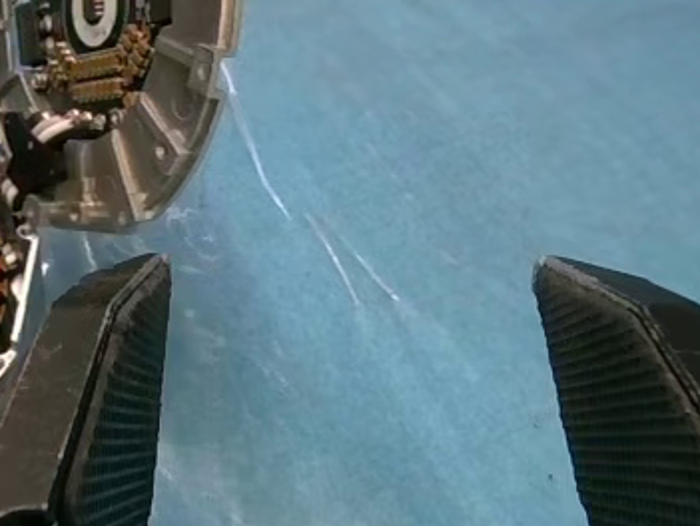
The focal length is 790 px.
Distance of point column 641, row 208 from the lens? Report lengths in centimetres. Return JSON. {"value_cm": 26.0}
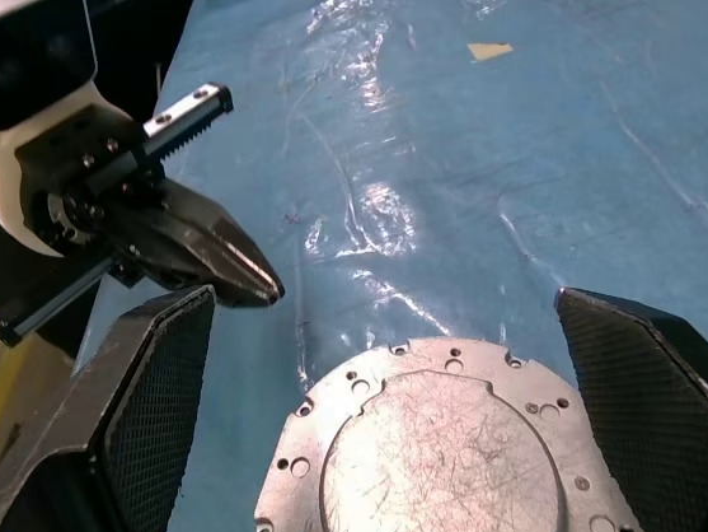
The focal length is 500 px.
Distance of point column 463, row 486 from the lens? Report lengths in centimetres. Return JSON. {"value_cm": 10.5}
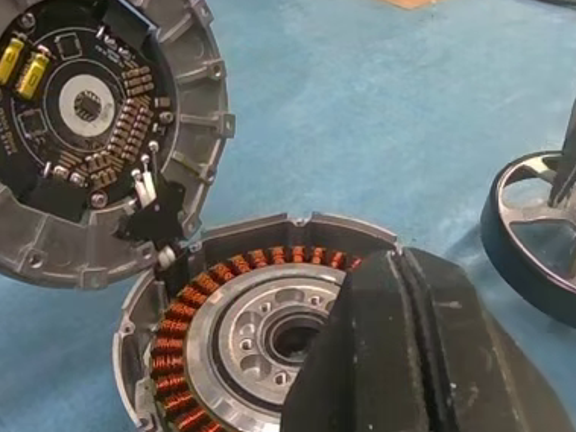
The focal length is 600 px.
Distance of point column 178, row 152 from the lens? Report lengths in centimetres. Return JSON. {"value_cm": 17.5}
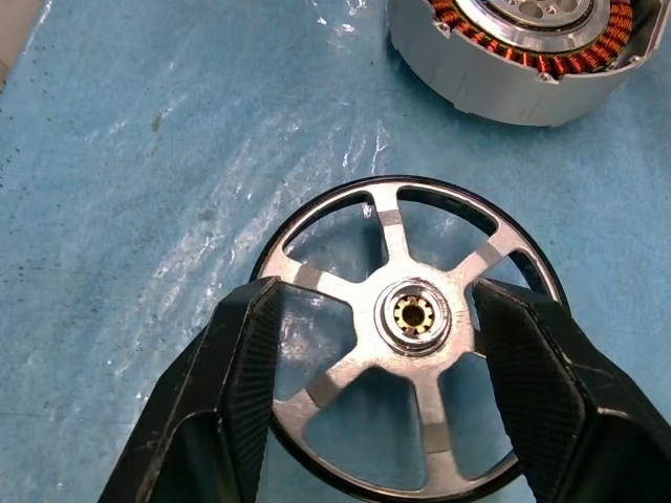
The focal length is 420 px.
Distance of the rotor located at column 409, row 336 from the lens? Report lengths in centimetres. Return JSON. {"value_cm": 10.1}
